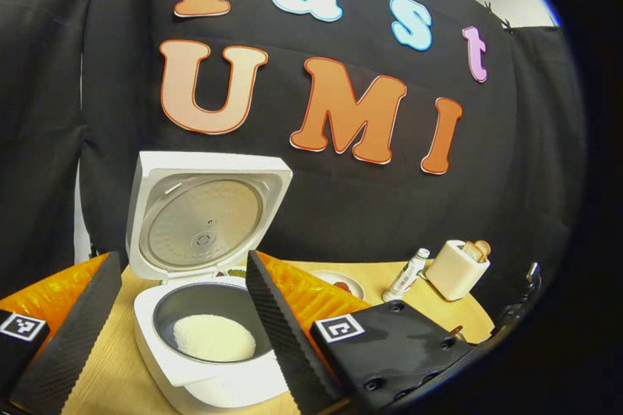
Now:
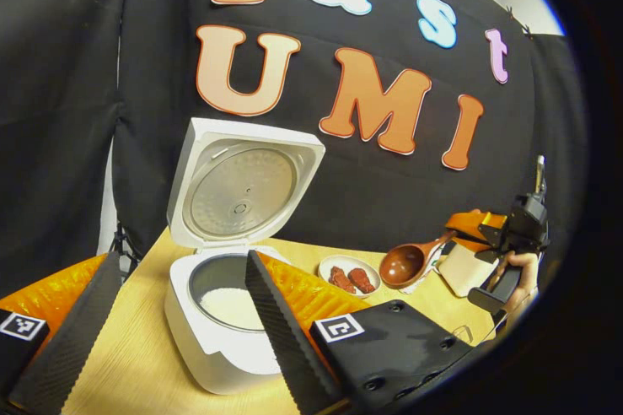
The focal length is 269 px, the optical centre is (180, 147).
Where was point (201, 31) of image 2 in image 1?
[165, 46]
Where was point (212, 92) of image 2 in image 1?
[178, 110]
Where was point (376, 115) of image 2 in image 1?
[350, 126]
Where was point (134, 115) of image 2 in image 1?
[100, 136]
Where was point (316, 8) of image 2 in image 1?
[284, 17]
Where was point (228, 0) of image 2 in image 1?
[192, 12]
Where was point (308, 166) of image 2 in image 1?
[275, 191]
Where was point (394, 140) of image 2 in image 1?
[369, 150]
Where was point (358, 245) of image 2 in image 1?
[338, 257]
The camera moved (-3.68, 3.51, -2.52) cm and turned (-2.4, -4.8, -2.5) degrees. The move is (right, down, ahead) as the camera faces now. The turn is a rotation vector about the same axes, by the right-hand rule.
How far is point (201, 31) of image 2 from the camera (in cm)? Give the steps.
In image 1: (165, 46)
Lens distortion: too large to triangulate
Estimated depth ≈ 81.9 cm
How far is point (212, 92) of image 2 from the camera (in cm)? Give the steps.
In image 1: (178, 110)
Lens distortion: too large to triangulate
Estimated depth ≈ 85.1 cm
